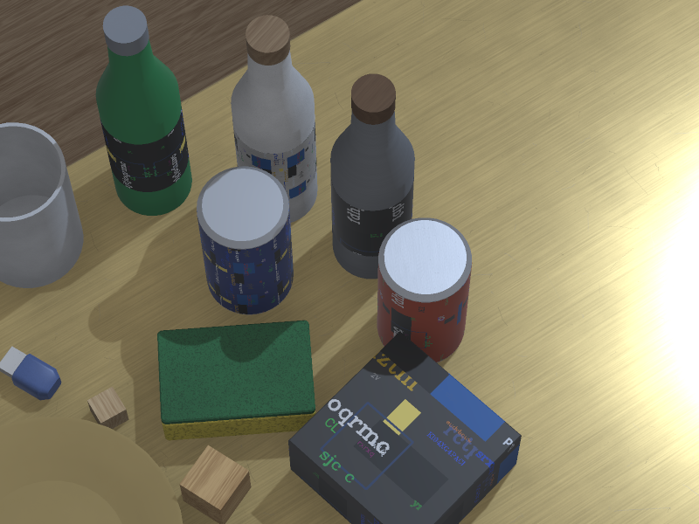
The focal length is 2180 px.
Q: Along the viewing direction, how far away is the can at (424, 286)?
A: 1.5 m
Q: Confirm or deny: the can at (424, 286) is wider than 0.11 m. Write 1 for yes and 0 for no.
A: 0
